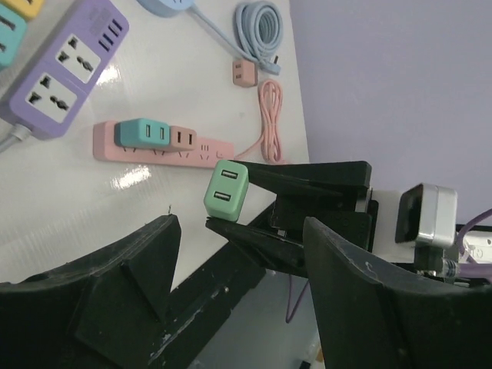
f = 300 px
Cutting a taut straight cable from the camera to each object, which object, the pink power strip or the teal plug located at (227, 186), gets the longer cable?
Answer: the pink power strip
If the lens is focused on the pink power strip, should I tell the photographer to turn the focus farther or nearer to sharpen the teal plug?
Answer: nearer
